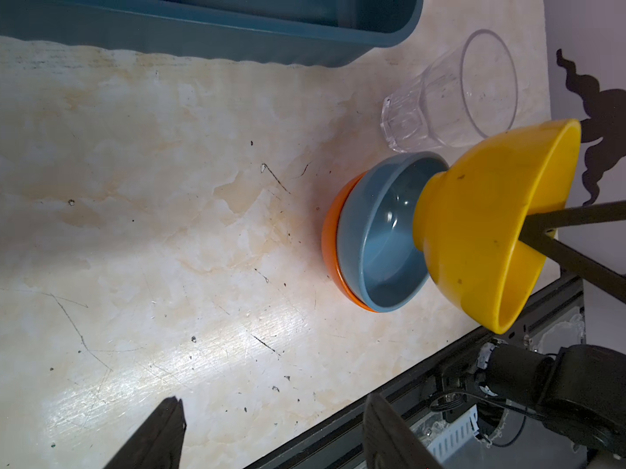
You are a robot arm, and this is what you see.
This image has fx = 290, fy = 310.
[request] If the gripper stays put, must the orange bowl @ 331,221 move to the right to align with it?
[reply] no
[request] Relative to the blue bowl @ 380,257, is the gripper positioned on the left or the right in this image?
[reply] left
